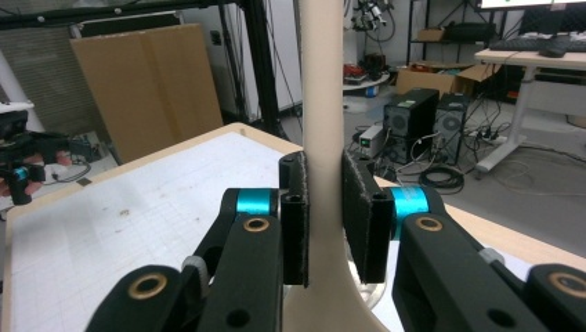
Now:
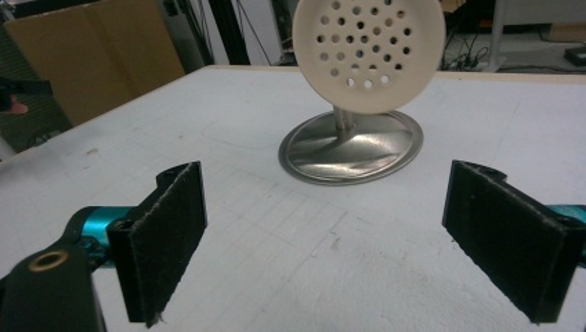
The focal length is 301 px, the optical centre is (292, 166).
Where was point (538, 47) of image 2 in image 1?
[561, 130]
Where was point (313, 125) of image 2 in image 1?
hidden
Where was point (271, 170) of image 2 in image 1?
hidden
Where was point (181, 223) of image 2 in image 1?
on the gripper
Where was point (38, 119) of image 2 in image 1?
[79, 121]
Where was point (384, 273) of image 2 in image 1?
out of view
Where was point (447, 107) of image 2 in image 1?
hidden
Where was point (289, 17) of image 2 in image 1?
hidden
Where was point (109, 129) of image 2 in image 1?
[141, 188]
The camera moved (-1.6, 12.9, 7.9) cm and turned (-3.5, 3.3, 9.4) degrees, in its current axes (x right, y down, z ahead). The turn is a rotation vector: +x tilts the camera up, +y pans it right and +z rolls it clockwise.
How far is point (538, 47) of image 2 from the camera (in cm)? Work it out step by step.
Same point in image 1: (561, 130)
Lens distortion: small
With the camera's turn undone = (561, 130) rotated by (3.5, -3.3, -9.4) degrees = (524, 73)
Parallax in y = 73 − 47 = 26 px
Pixels from centre = 73 − 166 = -93 px
Depth = (focal length × move down − pixels from centre × move ahead) / parallax = (301 × 12.9 − (-93) × 7.9) / 26 = (3882.9 − (-734.7)) / 26 = 4617.6 / 26 = 177.6 cm
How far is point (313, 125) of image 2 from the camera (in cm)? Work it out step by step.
Same point in image 1: hidden, so can't triangulate
Depth by eye ≈ 34.9 cm
